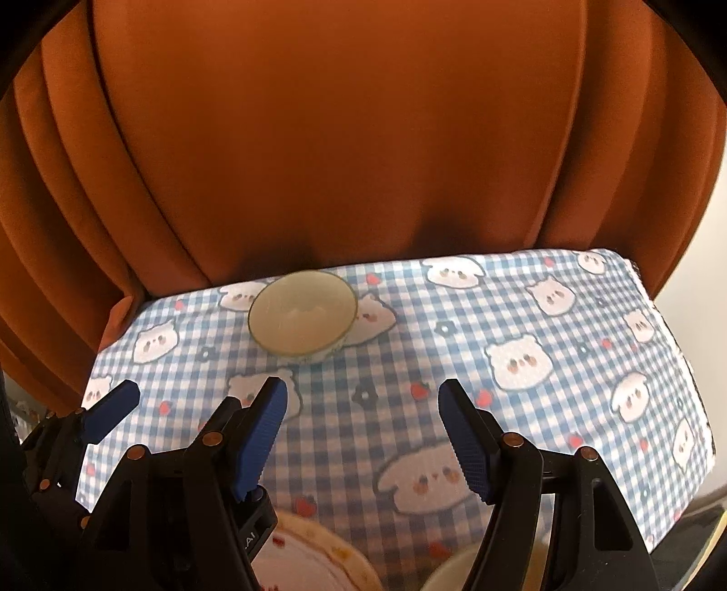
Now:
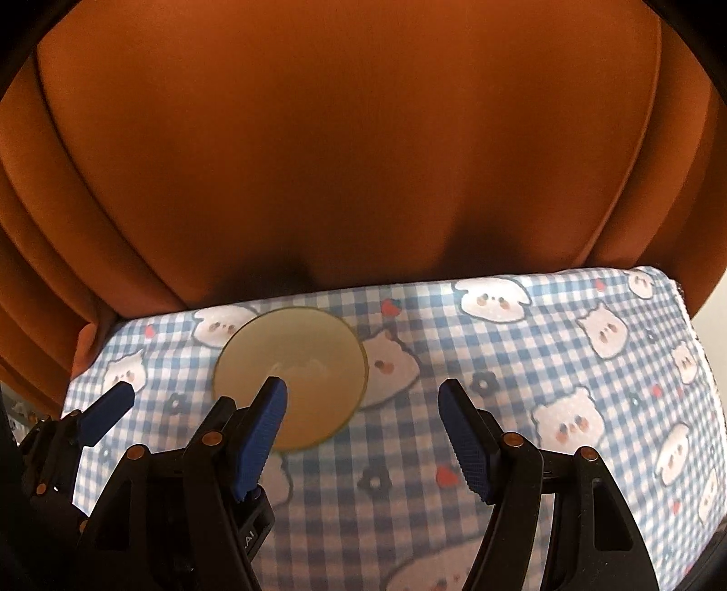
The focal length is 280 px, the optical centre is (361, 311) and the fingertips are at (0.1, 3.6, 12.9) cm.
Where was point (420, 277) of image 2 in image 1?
[397, 256]
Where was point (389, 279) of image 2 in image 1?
[373, 258]
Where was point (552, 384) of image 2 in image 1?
[501, 331]
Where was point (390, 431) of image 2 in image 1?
[375, 359]
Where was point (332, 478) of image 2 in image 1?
[332, 394]
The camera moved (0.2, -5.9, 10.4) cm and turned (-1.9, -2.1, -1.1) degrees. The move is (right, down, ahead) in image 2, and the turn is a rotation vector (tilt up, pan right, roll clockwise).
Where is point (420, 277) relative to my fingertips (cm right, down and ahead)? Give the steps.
In image 1: (397, 256)
Lens distortion: small
With the camera's turn undone = (397, 256) rotated by (1.9, 2.1, 1.1) degrees = (409, 247)
Disparity in y = 247 − 277 = -30 px
Pixels from centre = 247 − 311 = -64 px
Depth = (focal length × move down − pixels from centre × move ahead) / disparity = (280 × (-5.9) − (-64) × 10.4) / (-30) = (-1652 − (-665.6)) / (-30) = -986.4 / (-30) = 32.9 cm
Right of the camera ≈ 7.1 cm
Down from the camera ≈ -4.2 cm
From the fingertips = (right, down, depth) − fingertips = (7.1, -4.2, 32.9) − (0.1, 3.6, 12.9) = (7.0, -7.8, 20.0) cm
Would the fingertips close on that exact spot? no
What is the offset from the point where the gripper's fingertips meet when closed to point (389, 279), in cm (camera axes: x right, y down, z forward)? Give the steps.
In image 1: (373, 258)
Lens distortion: small
With the camera's turn undone = (373, 258) rotated by (1.9, 2.1, 1.1) degrees = (385, 249)
Disparity in y = 249 − 279 = -30 px
Pixels from centre = 249 − 311 = -62 px
Depth = (focal length × move down − pixels from centre × move ahead) / disparity = (280 × (-5.9) − (-62) × 10.4) / (-30) = (-1652 − (-644.8)) / (-30) = -1007.2 / (-30) = 33.6 cm
Right of the camera = (x − centre x) × depth / focal length = (389 − 361) × 33.6 / 280 = 3.4 cm
Down from the camera = (y − centre y) × depth / focal length = (279 − 311) × 33.6 / 280 = -3.8 cm
From the fingertips = (right, down, depth) − fingertips = (3.4, -3.8, 33.6) − (0.1, 3.6, 12.9) = (3.3, -7.4, 20.7) cm
Would the fingertips close on that exact spot? no
